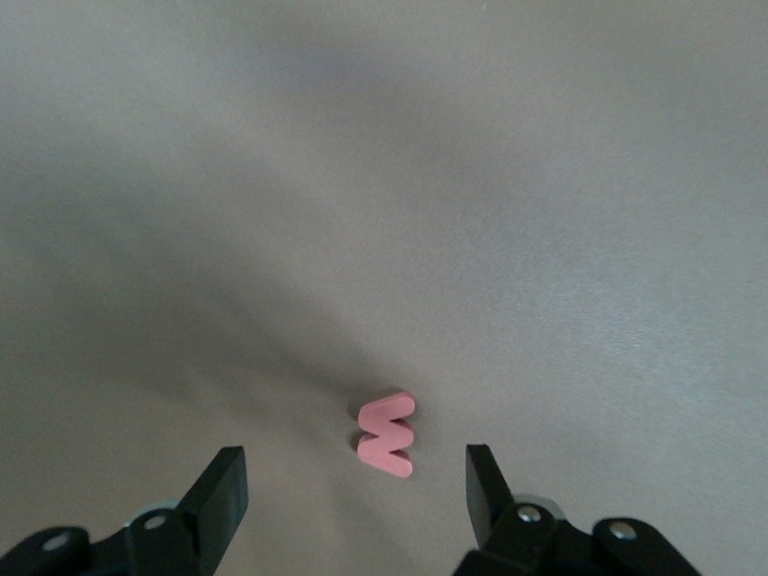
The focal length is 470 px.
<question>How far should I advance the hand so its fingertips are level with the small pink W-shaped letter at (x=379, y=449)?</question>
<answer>Still 37 mm.</answer>
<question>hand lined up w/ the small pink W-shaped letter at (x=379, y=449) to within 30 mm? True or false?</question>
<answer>true</answer>
